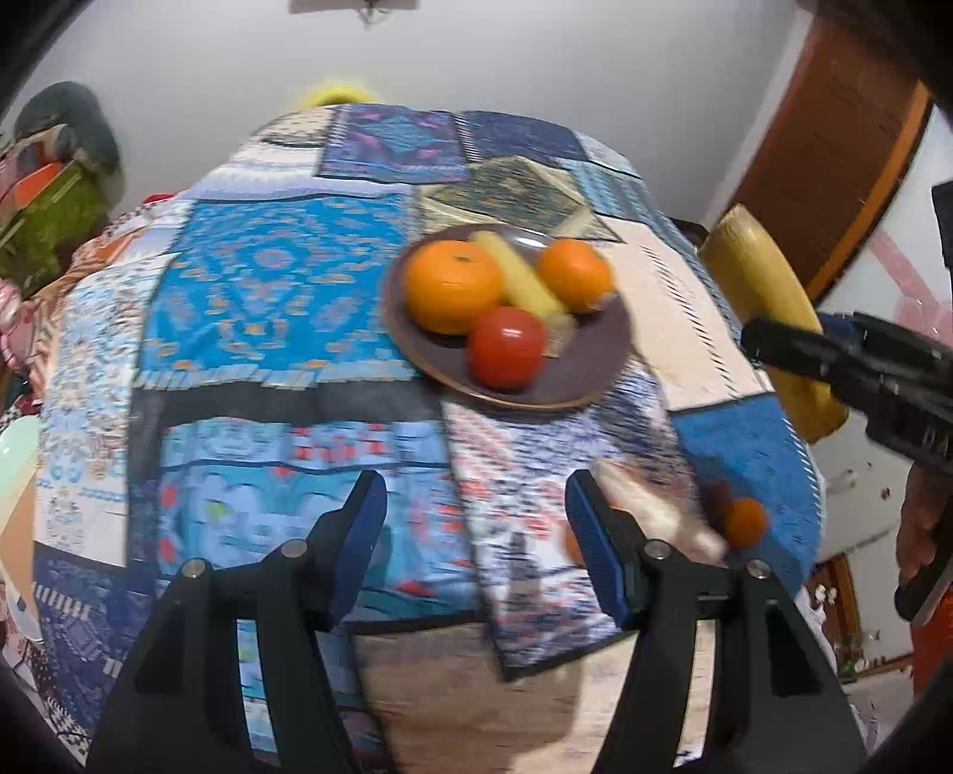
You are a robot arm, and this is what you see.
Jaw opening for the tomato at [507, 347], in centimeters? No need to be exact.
Looks like 4 centimeters.

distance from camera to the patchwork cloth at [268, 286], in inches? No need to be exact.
Looks like 9 inches.

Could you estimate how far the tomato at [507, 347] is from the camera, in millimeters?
Looks like 201 millimeters.

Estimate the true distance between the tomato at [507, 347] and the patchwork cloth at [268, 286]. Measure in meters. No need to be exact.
My estimate is 0.19 meters.

